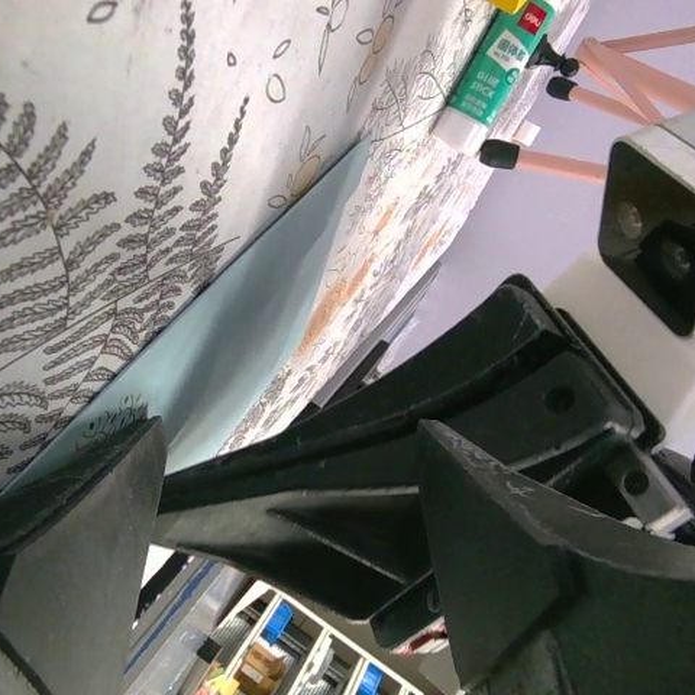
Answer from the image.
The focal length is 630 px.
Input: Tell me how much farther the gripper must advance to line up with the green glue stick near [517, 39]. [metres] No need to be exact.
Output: ~0.16m.
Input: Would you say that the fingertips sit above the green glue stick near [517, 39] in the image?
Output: No.
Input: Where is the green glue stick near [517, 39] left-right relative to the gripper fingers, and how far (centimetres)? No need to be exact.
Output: Right: 9cm.
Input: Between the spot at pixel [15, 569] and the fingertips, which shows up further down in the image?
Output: The spot at pixel [15, 569].
